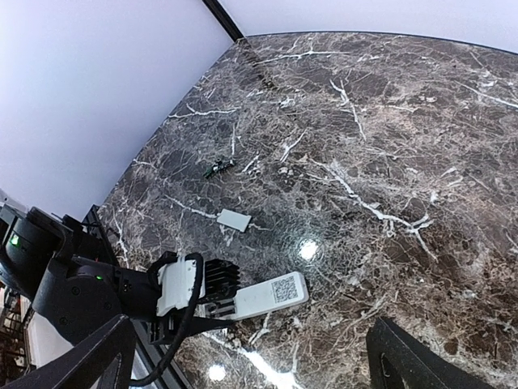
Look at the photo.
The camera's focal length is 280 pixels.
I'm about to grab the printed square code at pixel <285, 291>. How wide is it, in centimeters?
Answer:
2.6
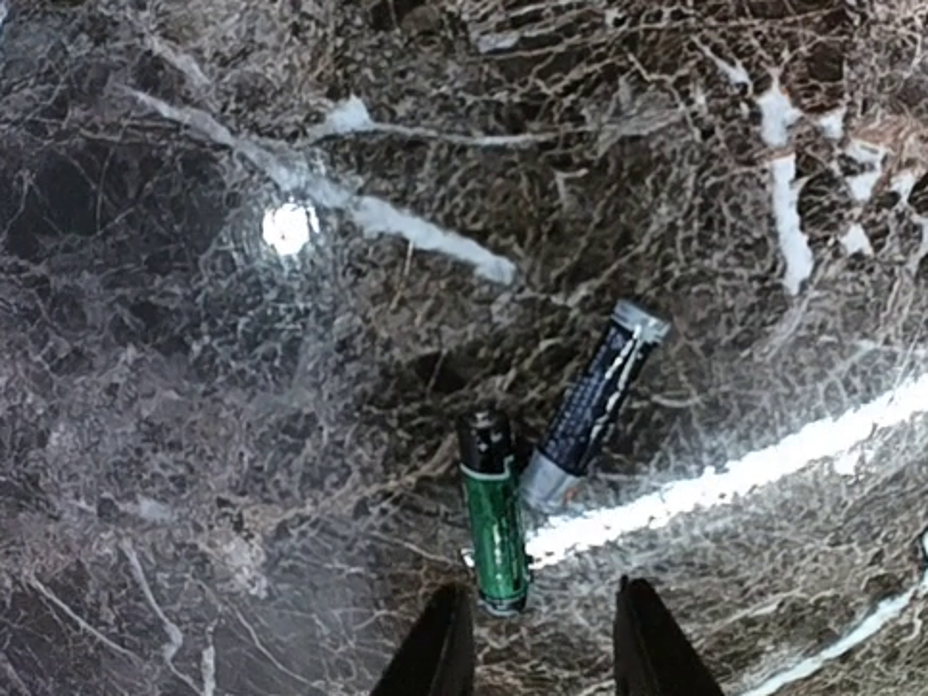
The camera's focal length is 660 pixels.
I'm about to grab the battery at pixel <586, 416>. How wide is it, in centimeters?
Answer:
1.0
